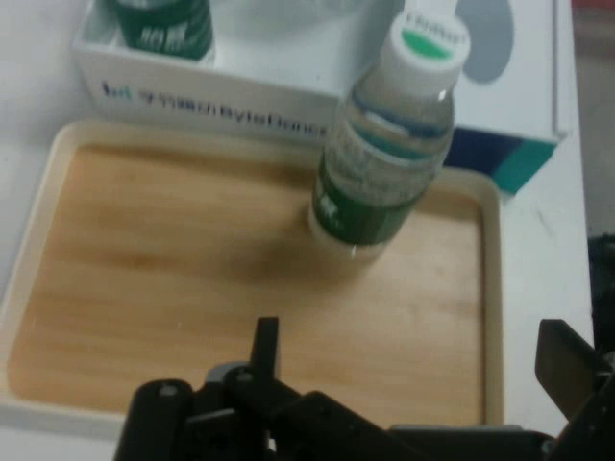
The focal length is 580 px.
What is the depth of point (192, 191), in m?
0.398
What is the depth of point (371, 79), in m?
0.248
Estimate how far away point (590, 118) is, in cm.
115.0
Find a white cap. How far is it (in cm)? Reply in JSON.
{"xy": [426, 50], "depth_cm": 22.3}
